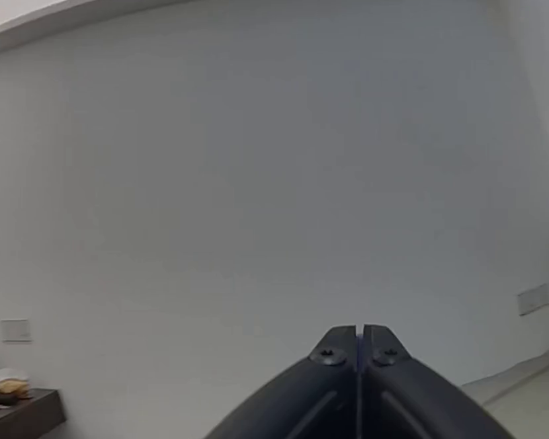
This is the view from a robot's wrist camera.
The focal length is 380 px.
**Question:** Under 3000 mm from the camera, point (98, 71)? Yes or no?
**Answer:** Yes

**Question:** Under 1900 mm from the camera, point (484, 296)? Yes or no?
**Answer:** Yes

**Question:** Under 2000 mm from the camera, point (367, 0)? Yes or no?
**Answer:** Yes

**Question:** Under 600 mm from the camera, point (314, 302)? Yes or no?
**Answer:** No

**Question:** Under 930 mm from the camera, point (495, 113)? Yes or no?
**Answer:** No

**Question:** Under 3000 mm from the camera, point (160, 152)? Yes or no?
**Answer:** Yes

